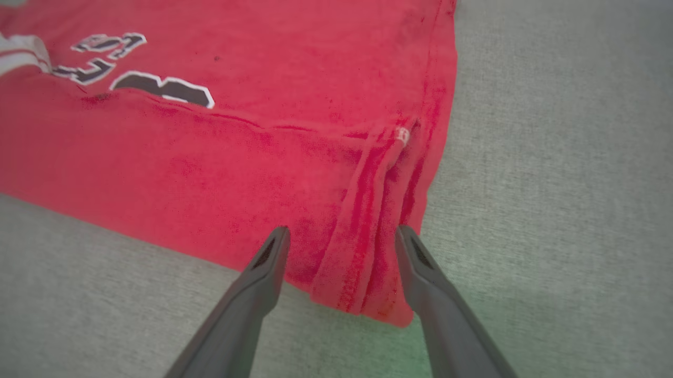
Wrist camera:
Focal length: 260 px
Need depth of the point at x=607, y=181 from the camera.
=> I'd say 14.1 centimetres.
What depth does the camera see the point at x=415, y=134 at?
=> Approximately 14.6 centimetres.
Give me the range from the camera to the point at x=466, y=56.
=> 18.2 centimetres, roughly.
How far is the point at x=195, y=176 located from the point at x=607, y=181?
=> My estimate is 23.4 centimetres.
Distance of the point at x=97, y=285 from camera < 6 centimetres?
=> no
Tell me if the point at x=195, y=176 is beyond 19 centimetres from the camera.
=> no
